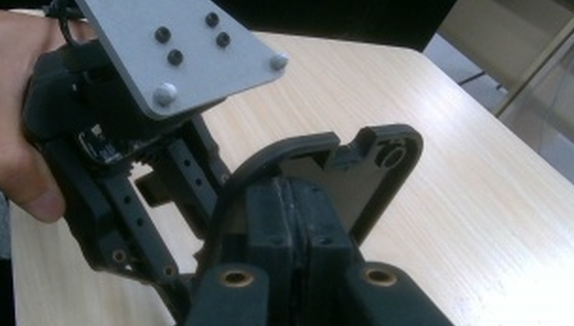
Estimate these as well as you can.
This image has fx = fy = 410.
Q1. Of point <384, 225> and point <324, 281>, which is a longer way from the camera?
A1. Point <384, 225>.

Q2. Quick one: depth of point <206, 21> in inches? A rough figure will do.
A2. 5 inches.

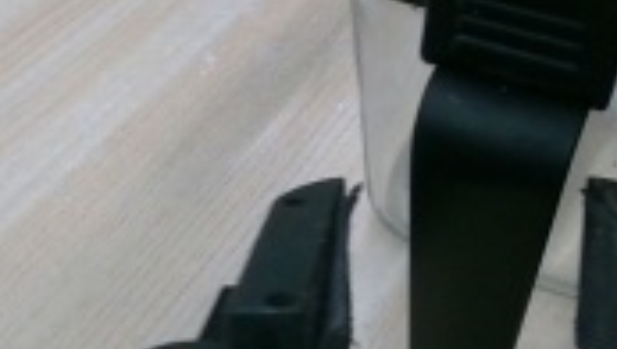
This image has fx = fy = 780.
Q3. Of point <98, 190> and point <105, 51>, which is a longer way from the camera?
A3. Point <105, 51>.

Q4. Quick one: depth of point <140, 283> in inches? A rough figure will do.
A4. 6 inches.

